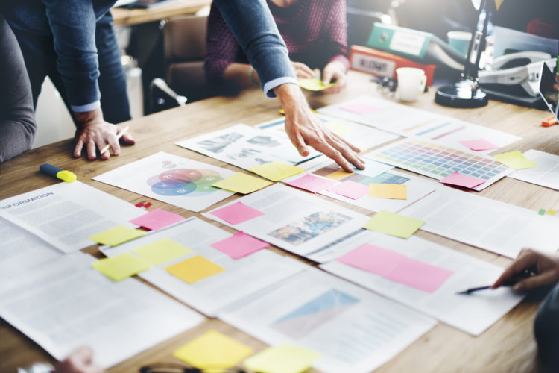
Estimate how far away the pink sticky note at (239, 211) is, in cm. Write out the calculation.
Opposite edges: (210, 213), (262, 214)
Actual size ≈ 11.1 cm
Size in pixels = √((262 − 210)² + (214 − 213)²) = 52 px
Focal length ≈ 520 px
Depth = focal length × actual size ÷ size in pixels = 520 × 11.1 ÷ 52 = 111.0 cm
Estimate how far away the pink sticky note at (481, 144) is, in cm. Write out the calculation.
Opposite edges: (459, 142), (498, 147)
Actual size ≈ 11.2 cm
Size in pixels = √((498 − 459)² + (147 − 142)²) = 39 px
Depth = focal length × actual size ÷ size in pixels = 520 × 11.2 ÷ 39 = 149.3 cm
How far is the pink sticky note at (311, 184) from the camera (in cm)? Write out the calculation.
Opposite edges: (285, 182), (337, 182)
Actual size ≈ 12.5 cm
Size in pixels = 337 − 285 = 52 px
Depth = focal length × actual size ÷ size in pixels = 520 × 12.5 ÷ 52 = 125.0 cm
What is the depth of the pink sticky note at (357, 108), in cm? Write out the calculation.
Opposite edges: (340, 108), (379, 108)
Actual size ≈ 13.3 cm
Size in pixels = 379 − 340 = 39 px
Depth = focal length × actual size ÷ size in pixels = 520 × 13.3 ÷ 39 = 177.3 cm
